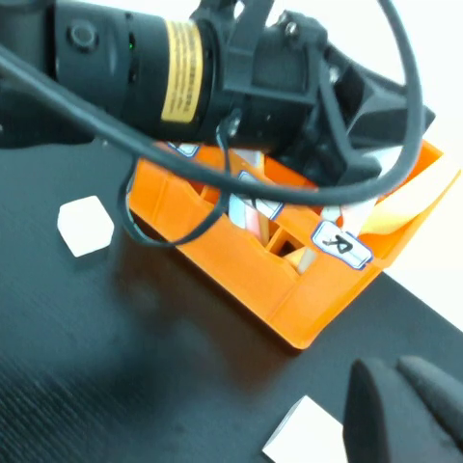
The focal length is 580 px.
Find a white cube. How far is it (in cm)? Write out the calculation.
Pixel: (86, 227)
Edges: (76, 201), (94, 251)
Size in pixels = √((94 - 76)² + (251 - 201)²) = 53 px
Physical size ≈ 4.4 cm
Depth = focal length × physical size / size in pixels = 580 × 4.4 / 53 = 48.2 cm
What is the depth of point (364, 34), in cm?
46.0
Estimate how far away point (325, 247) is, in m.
0.384
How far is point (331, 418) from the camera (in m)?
0.414
